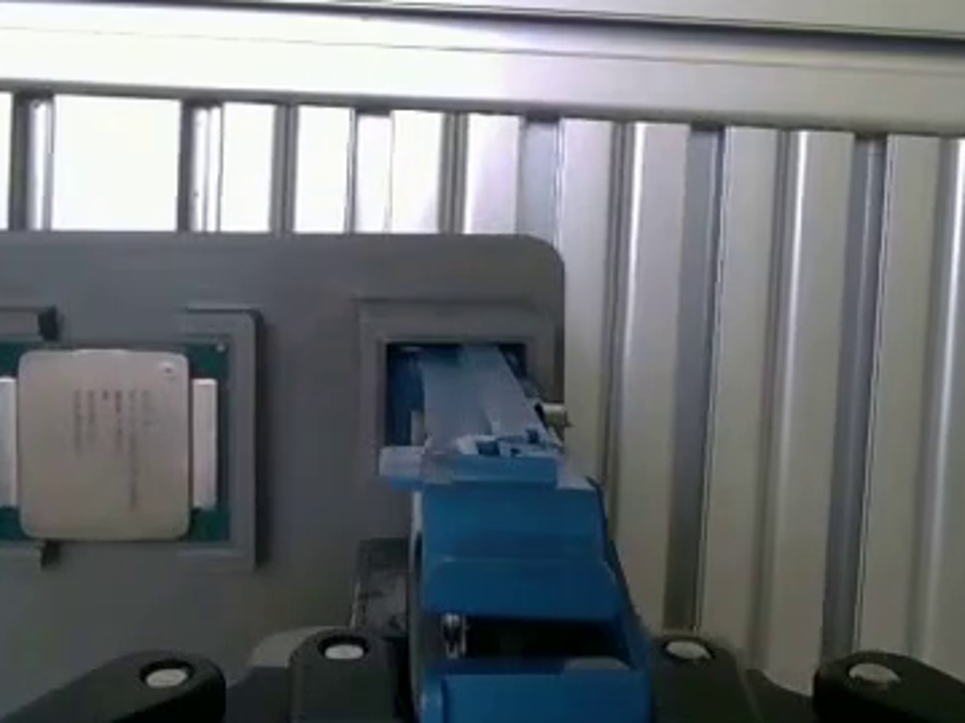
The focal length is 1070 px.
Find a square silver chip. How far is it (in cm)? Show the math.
Location: (103, 415)
Edge pixels: (103, 350), (103, 538)
Apparent size = 538 - 350 = 188 px
True size ≈ 4.2 cm
Depth = focal length * true size / apparent size = 1070 * 4.2 / 188 = 23.9 cm
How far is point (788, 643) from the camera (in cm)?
26.0
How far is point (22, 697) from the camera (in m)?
0.242
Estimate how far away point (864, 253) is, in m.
0.265
